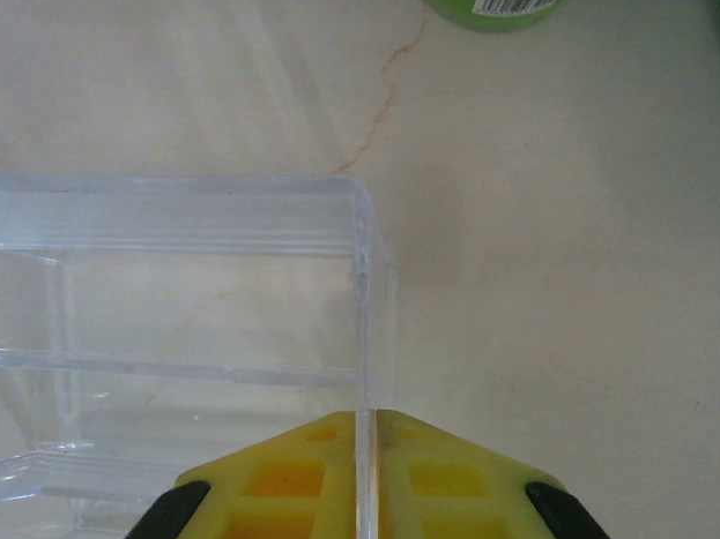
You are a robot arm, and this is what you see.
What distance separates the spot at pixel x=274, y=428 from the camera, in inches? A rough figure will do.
Depth: 6 in.
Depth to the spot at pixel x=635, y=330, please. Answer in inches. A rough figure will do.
Around 5 in.
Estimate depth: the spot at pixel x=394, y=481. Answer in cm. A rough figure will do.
It's roughly 6 cm from the lens.
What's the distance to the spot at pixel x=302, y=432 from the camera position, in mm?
The spot at pixel x=302, y=432 sits about 80 mm away.
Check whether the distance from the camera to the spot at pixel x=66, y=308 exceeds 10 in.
no
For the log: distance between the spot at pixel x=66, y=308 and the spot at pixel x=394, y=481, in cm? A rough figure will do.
Approximately 13 cm.
